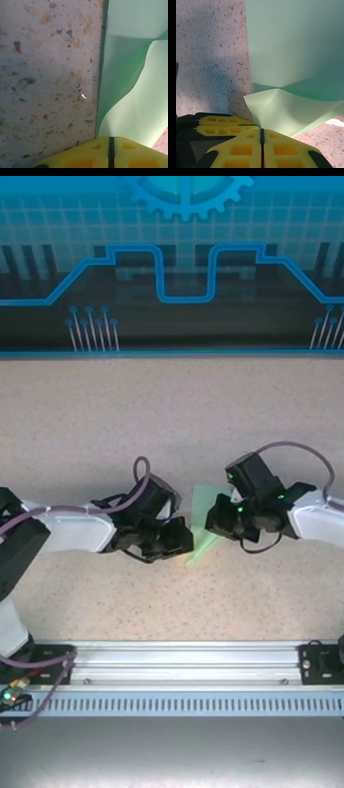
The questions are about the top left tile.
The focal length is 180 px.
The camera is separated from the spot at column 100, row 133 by 89 mm.
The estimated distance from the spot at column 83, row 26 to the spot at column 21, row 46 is 23 mm.
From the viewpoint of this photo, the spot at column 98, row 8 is 68 mm away.
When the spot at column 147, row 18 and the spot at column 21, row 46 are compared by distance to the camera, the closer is the spot at column 21, row 46.
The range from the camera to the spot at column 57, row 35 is 64 mm.
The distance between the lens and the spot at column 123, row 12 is 74 mm.
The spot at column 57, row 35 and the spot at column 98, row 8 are 19 mm apart.
